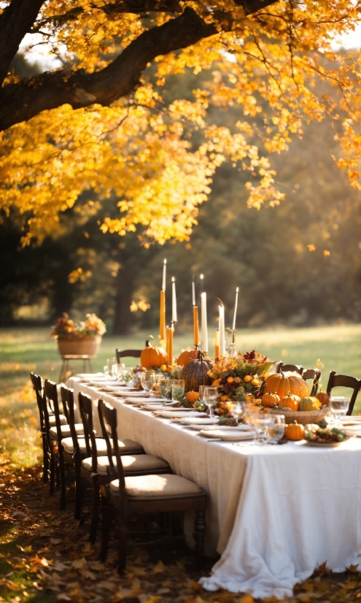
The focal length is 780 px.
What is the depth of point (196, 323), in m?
6.82
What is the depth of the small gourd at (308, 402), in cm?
515.6
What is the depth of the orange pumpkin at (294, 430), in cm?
482.4
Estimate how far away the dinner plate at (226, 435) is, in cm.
486.7
